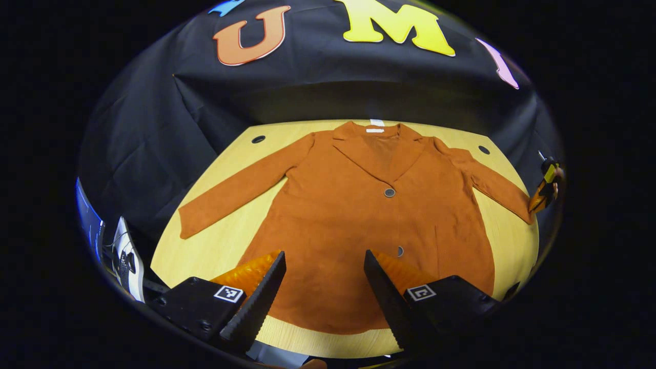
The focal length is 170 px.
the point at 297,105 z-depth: 19.5 in
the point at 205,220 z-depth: 11.9 in
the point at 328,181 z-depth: 13.3 in
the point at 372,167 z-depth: 13.4 in
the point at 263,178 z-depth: 14.8 in
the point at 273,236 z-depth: 10.4 in
